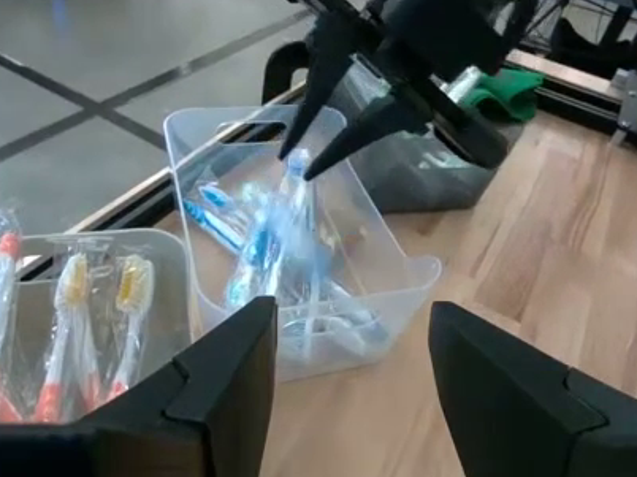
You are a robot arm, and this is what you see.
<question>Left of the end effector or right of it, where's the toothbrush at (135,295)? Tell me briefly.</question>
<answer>Left.</answer>
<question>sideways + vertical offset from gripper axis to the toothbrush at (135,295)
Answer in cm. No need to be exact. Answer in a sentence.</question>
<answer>Move the gripper 10cm to the left and 6cm down.</answer>
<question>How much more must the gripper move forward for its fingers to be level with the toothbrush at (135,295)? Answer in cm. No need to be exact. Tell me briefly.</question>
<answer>14cm.</answer>
